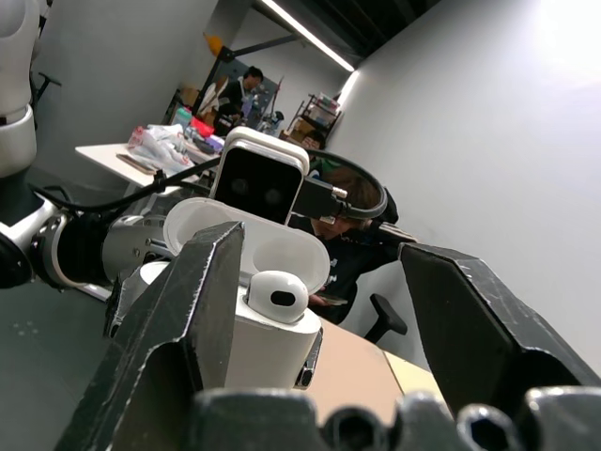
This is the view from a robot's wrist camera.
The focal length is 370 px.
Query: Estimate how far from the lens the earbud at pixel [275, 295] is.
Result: 14.1 centimetres.
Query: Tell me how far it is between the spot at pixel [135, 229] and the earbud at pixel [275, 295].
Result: 16.8 centimetres.
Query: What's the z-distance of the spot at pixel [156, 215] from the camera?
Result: 27.0 centimetres.
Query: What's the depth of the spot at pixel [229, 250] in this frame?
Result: 8.5 centimetres.
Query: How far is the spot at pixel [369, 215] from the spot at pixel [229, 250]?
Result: 14.5 centimetres.
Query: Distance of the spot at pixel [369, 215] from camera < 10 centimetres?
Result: No.
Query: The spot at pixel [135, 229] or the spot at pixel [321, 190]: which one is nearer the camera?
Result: The spot at pixel [321, 190].
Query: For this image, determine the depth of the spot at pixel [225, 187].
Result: 18.9 centimetres.
